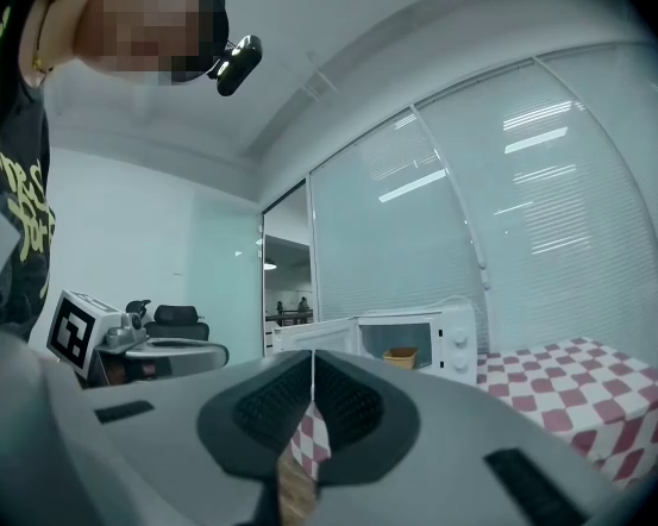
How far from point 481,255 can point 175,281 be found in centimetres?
231.0

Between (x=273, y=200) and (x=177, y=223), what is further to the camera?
(x=273, y=200)

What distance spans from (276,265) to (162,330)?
141.4cm

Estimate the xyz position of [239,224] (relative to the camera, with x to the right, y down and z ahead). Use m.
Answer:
(-1.117, -0.491, 2.070)

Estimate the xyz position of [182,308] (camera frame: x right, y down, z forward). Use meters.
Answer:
(-1.241, 0.396, 1.227)

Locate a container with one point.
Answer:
(401, 355)

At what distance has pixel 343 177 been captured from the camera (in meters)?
1.39

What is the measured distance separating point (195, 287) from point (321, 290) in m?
1.27

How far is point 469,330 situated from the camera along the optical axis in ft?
1.43

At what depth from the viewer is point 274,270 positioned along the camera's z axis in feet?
7.17

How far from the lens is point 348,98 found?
146.0cm

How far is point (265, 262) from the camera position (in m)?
2.26

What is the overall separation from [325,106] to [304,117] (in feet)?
1.29

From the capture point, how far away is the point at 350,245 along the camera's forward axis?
1.27m

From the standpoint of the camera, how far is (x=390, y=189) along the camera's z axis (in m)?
1.12

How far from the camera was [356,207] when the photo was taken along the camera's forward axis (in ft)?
4.21

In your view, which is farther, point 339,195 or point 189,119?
point 189,119

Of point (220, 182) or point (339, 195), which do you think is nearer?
point (339, 195)
